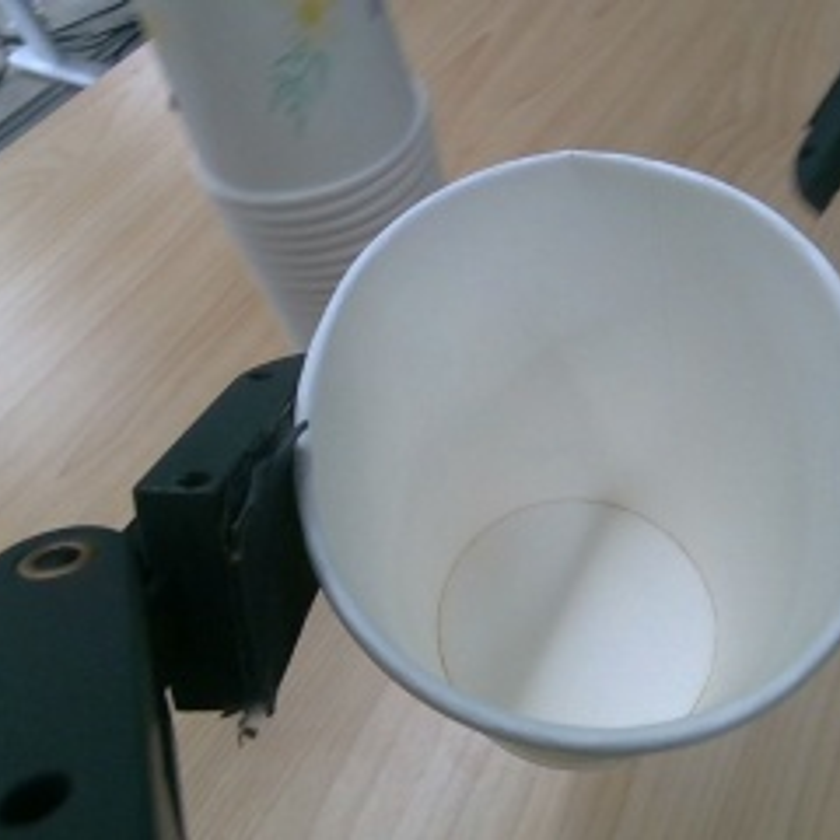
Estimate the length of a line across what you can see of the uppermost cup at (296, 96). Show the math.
True size ≈ 6.5 cm
Opposite edges: (176, 96), (418, 96)
Size in the image = 418 - 176 = 242 px
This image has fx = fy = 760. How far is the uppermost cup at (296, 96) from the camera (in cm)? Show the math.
Depth = focal length · true size / size in the image = 760 · 6.5 / 242 = 20.4 cm
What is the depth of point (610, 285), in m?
0.122
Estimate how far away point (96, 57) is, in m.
1.662
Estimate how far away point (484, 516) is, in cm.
15.7
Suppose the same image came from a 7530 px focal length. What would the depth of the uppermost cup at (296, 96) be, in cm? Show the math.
Depth = focal length · true size / size in the image = 7530 · 6.5 / 242 = 202.3 cm
